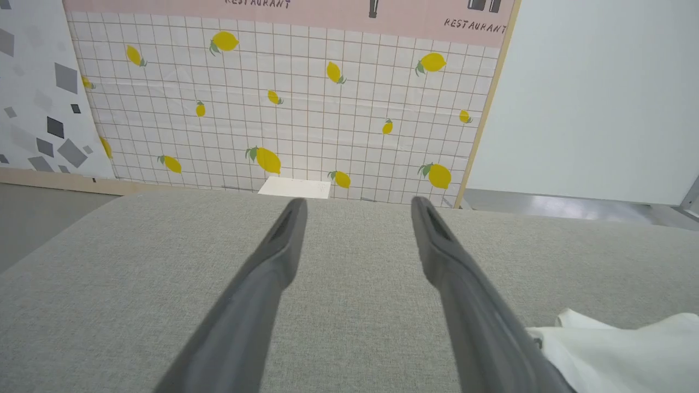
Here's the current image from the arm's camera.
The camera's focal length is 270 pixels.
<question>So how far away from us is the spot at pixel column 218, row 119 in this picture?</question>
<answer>86.9 centimetres</answer>
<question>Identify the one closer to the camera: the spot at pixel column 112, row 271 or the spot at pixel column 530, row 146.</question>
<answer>The spot at pixel column 112, row 271</answer>
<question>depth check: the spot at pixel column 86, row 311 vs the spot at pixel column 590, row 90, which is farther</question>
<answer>The spot at pixel column 590, row 90</answer>
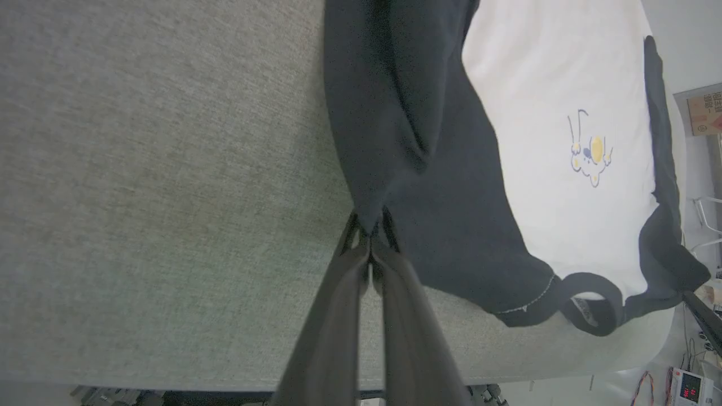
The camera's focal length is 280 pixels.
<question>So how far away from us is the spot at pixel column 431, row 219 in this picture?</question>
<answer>15.5 centimetres</answer>
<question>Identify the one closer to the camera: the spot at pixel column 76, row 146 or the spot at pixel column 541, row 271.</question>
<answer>The spot at pixel column 76, row 146</answer>
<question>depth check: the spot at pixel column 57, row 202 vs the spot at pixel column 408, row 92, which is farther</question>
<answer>The spot at pixel column 408, row 92</answer>
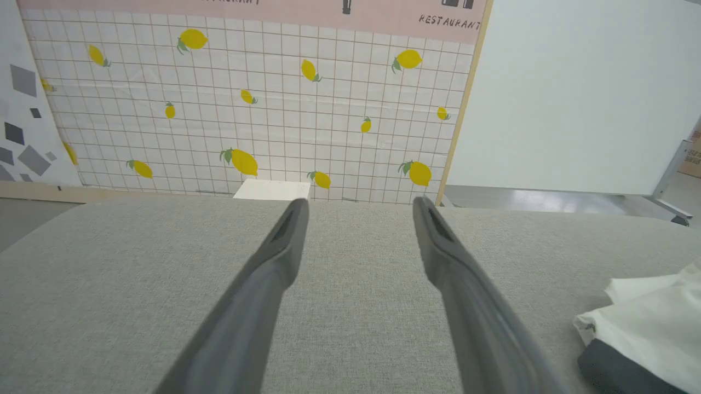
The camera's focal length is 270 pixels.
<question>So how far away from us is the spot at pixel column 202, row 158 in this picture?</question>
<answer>88.9 centimetres</answer>
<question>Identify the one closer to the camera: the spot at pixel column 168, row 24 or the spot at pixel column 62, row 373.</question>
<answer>The spot at pixel column 62, row 373</answer>
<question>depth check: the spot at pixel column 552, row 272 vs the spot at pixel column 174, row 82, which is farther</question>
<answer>The spot at pixel column 174, row 82</answer>
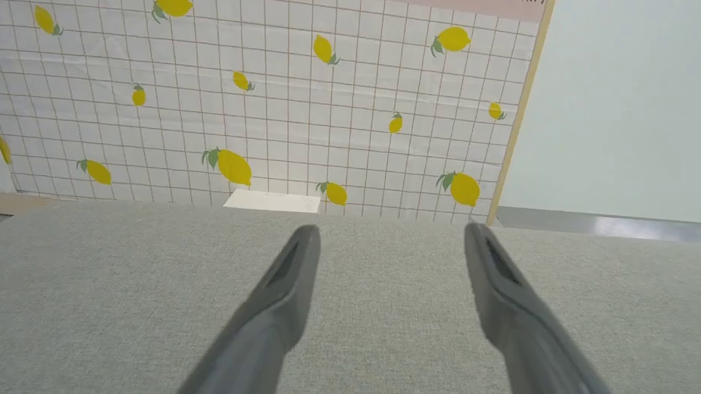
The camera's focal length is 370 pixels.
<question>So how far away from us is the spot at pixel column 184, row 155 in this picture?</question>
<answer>96.3 centimetres</answer>
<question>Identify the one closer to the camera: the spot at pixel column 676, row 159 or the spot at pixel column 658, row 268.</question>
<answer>The spot at pixel column 658, row 268</answer>
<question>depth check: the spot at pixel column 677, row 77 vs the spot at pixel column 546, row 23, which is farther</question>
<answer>The spot at pixel column 677, row 77</answer>
